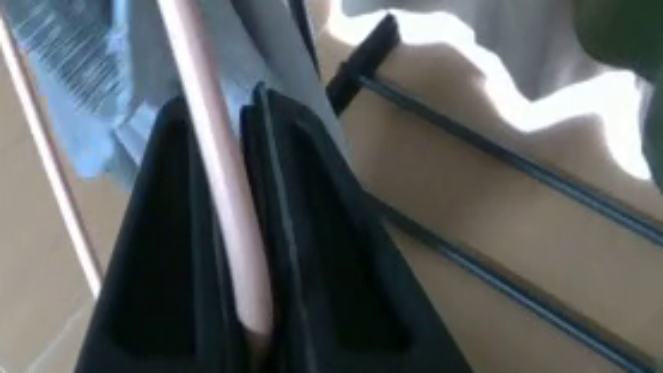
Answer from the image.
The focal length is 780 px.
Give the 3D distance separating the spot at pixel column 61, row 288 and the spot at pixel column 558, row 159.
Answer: It comes to 0.74 m.
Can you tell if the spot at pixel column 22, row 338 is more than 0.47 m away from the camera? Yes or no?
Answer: yes
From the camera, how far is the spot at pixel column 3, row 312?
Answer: 1.15 m from the camera.
